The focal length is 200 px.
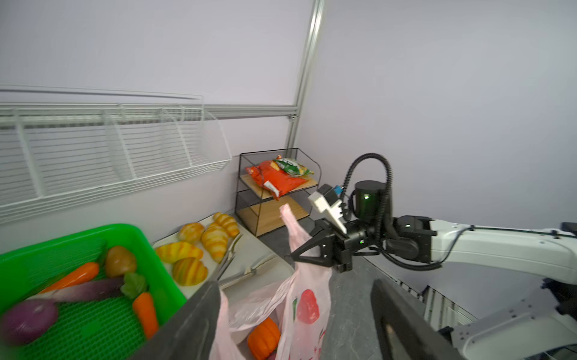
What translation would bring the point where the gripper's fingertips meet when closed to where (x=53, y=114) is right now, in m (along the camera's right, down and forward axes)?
(-0.437, -0.159, 0.278)

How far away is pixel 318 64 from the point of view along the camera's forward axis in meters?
0.824

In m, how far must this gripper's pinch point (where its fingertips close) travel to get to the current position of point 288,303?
0.309

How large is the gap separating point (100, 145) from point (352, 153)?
756mm

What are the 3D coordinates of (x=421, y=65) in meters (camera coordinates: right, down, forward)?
(0.395, -0.320, 0.619)

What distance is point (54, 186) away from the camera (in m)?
0.430

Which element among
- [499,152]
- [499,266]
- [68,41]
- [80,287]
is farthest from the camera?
[499,152]

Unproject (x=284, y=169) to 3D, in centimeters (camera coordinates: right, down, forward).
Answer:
(-3.1, -2.7, 80.8)

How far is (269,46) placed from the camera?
0.691 m

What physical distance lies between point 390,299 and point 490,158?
0.713 m

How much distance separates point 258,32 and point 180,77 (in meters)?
0.287

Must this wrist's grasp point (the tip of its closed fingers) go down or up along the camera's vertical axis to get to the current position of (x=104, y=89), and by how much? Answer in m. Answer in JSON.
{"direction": "up", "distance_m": 0.222}

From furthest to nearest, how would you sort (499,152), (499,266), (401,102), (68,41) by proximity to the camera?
1. (401,102)
2. (499,152)
3. (68,41)
4. (499,266)

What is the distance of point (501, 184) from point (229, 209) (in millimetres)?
898

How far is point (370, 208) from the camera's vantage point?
1.292 feet

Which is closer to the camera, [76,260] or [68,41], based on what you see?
[68,41]

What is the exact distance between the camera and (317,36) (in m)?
0.791

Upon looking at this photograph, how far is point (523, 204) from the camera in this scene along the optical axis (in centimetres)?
54.0

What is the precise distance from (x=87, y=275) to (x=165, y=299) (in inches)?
8.14

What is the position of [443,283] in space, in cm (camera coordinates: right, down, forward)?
(52.4, 34.4, 69.9)

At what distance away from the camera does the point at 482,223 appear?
1.963 ft

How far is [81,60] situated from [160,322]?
0.525m

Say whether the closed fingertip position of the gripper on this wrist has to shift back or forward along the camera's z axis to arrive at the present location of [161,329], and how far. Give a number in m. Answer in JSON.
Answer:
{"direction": "back", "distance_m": 0.029}

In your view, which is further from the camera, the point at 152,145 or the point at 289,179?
the point at 289,179

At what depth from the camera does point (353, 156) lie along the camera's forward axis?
80.3cm

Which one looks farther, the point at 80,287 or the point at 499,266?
the point at 80,287

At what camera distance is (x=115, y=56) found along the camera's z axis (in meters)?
0.417
